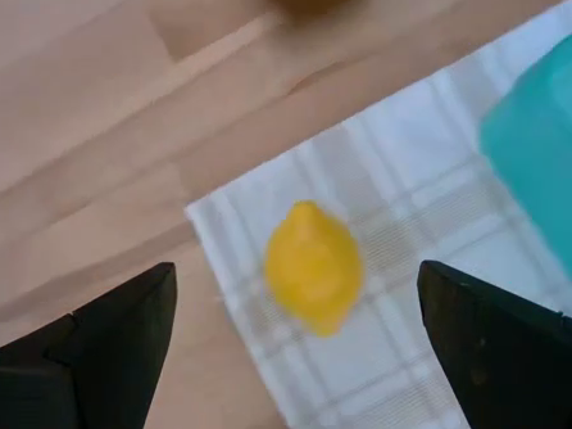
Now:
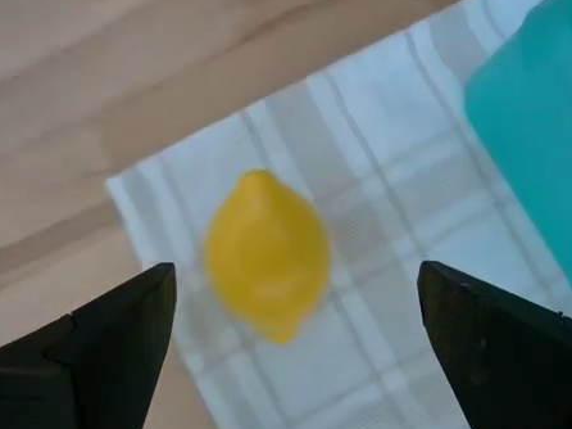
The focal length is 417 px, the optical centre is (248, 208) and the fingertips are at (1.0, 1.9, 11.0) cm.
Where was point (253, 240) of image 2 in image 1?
[302, 256]
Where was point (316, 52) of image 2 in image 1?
[350, 100]
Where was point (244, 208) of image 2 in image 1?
[294, 231]
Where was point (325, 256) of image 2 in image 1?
[359, 267]
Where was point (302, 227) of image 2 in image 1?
[339, 246]
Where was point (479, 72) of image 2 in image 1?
[491, 112]
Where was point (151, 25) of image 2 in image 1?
[217, 83]
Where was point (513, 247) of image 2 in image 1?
[526, 258]
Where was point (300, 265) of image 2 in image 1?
[339, 275]
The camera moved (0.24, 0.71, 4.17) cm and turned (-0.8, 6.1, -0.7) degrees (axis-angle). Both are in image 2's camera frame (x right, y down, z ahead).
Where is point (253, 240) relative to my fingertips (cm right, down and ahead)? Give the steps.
Same point in image 1: (302, 256)
Lens distortion: small
With the camera's turn undone = (302, 256) rotated by (0.8, -6.1, 0.7) degrees = (257, 250)
Shift in y = 250 − 240 = 10 px
Pixels from centre = 250 − 208 = 42 px
Depth = (focal length × move down − pixels from centre × move ahead) / shift = (417 × 0.71 − 42 × 4.17) / 10 = (296.07 − 175.14) / 10 = 120.93 / 10 = 12.1 cm
Right of the camera = (x − centre x) × depth / focal length = (253 − 248) × 12.1 / 417 = 0.1 cm
Down from the camera = (y − centre y) × depth / focal length = (240 − 208) × 12.1 / 417 = 0.9 cm
Offset = (right, down, depth) − fingertips = (0.1, 0.9, 12.1) − (1.0, 1.9, 11.0) = (-0.9, -1.0, 1.1) cm
If I closed now, would that point be between the fingertips? maybe
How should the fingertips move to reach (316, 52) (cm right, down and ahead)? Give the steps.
Same point in image 1: (350, 100)
Lens distortion: small
With the camera's turn undone = (350, 100) rotated by (0.8, -6.1, 0.7) degrees = (306, 97)
Shift in y = 97 − 52 = 45 px
Pixels from centre = 97 − 208 = -111 px
Depth = (focal length × move down − pixels from centre × move ahead) / shift = (417 × 0.71 − (-111) × 4.17) / 45 = (296.07 − (-462.87)) / 45 = 758.94 / 45 = 16.9 cm
Right of the camera = (x − centre x) × depth / focal length = (316 − 248) × 16.9 / 417 = 2.8 cm
Down from the camera = (y − centre y) × depth / focal length = (52 − 208) × 16.9 / 417 = -6.3 cm
Offset = (right, down, depth) − fingertips = (2.8, -6.3, 16.9) − (1.0, 1.9, 11.0) = (1.8, -8.2, 5.9) cm
If I closed now, would that point be between the fingertips? no
